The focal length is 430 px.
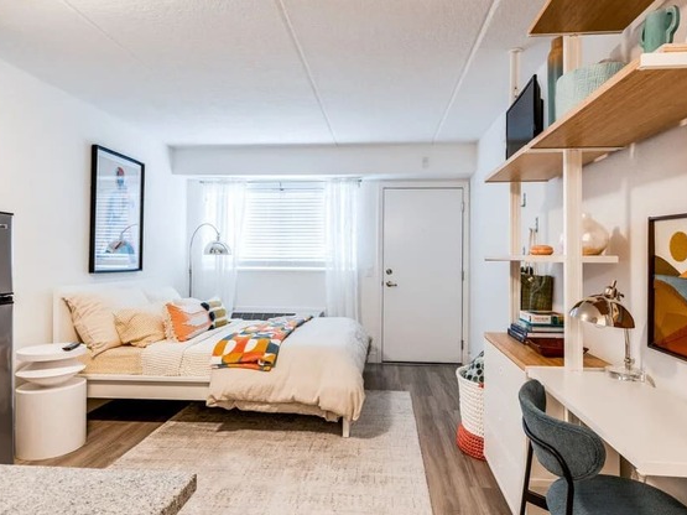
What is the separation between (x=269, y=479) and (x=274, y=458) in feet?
0.80

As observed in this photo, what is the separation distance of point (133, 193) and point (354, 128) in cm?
214

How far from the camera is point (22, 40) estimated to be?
2.40m

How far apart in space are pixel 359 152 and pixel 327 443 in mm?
3043

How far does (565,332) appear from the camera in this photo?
5.99 feet

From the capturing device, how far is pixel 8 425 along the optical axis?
7.21 ft

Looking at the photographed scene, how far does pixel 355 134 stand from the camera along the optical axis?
4257mm

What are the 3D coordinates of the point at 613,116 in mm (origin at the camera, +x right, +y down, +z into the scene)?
(892, -464, 1419)

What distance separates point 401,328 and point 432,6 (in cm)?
365

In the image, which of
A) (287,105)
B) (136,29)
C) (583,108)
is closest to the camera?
(583,108)

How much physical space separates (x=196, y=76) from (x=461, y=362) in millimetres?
3977

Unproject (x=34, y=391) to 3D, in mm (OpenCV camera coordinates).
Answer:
(-1865, 810, 2623)

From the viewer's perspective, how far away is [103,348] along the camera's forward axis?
121 inches

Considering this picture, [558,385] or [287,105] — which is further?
[287,105]

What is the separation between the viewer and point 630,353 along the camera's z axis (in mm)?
1725

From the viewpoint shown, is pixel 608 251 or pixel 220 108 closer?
pixel 608 251

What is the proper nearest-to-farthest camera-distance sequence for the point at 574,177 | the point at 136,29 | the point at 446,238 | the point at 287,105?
1. the point at 574,177
2. the point at 136,29
3. the point at 287,105
4. the point at 446,238

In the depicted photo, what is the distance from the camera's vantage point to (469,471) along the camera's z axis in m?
2.48

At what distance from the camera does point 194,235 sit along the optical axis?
17.2 ft

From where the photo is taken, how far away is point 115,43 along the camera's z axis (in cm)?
246

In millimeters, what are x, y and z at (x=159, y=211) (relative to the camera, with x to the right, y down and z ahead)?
(-1946, -490, 4579)

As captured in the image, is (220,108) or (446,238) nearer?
(220,108)

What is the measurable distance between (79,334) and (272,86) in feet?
7.45
